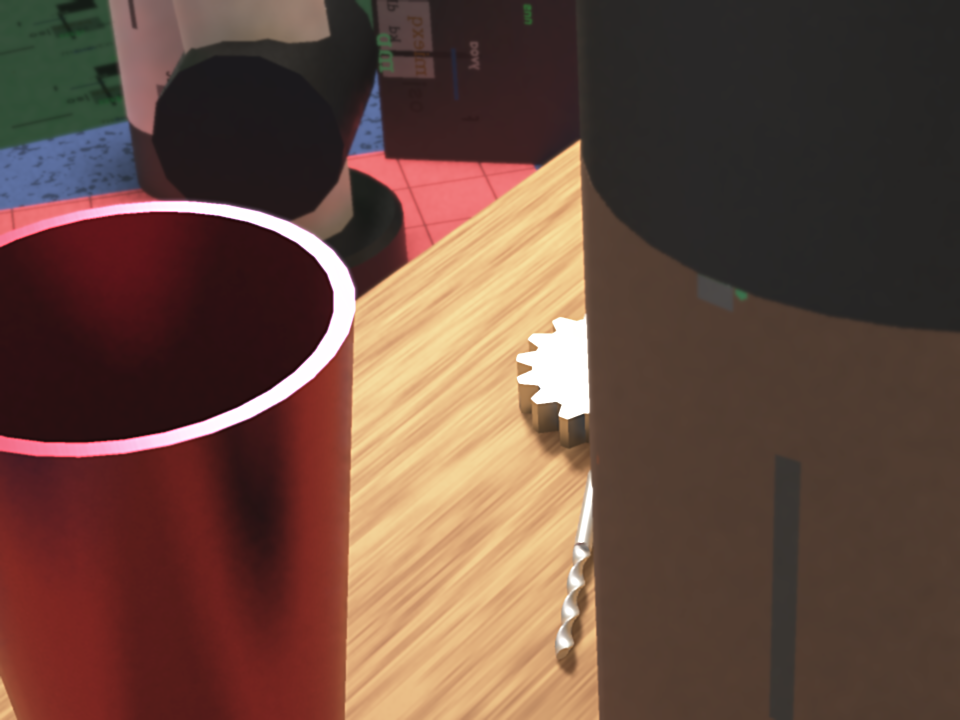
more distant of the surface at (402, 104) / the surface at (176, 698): the surface at (402, 104)
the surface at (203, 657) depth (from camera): 34 cm
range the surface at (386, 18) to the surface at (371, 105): 11 cm
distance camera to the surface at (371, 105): 127 cm
